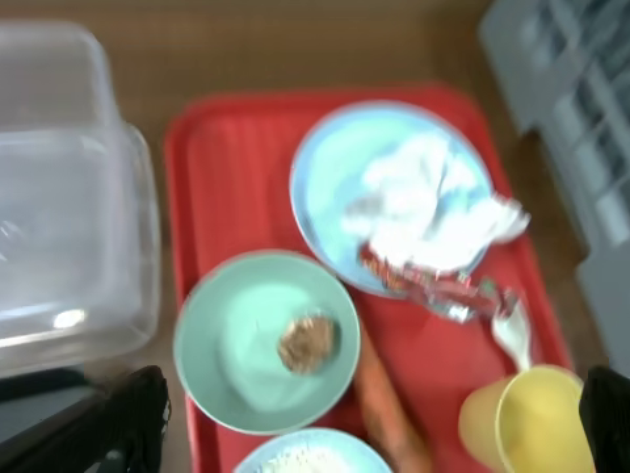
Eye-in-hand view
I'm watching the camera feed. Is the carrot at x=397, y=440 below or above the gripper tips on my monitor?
below

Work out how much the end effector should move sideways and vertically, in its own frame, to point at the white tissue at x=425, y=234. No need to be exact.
4 cm right, then 8 cm down

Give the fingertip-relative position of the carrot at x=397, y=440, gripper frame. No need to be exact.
1 cm right, then 18 cm down, then 13 cm forward

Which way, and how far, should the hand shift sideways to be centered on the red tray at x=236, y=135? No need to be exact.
13 cm left

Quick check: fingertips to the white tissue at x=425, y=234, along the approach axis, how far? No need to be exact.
25 cm

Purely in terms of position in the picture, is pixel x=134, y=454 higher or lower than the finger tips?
lower

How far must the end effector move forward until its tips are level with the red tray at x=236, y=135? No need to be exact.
31 cm

